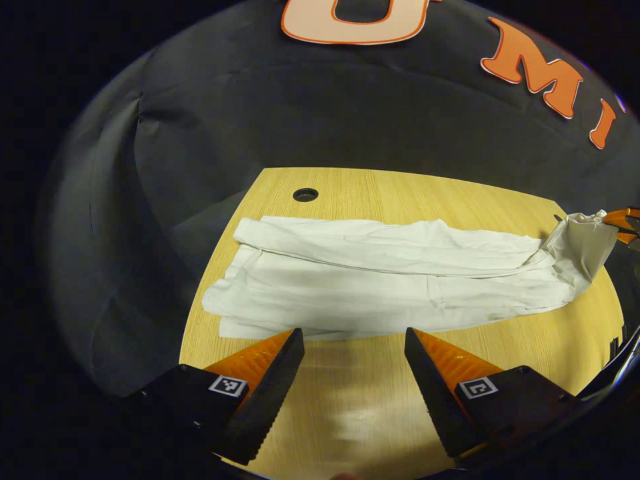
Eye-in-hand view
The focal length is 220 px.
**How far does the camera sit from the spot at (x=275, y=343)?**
12.3 centimeters

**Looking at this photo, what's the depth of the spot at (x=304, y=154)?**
55.1 centimeters

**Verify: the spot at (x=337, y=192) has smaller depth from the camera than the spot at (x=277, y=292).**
no

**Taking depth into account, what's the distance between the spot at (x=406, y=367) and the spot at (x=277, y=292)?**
21.6 centimeters

